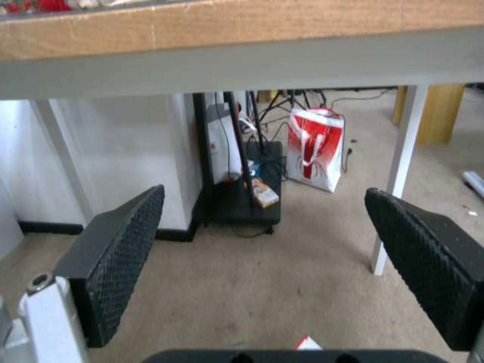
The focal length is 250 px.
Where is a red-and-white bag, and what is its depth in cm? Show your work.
Pixel: (315, 148)
Edge pixels: (287, 147), (343, 151)
Span in pixels = √((343 − 287)² + (151 − 147)²) = 56 px
Real span ≈ 29.7 cm
Distance from the camera = focal length × real span ÷ span in pixels = 250 × 29.7 ÷ 56 = 132.6 cm
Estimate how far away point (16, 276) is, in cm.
106.4
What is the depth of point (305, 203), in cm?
127.3
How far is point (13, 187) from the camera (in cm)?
116.9
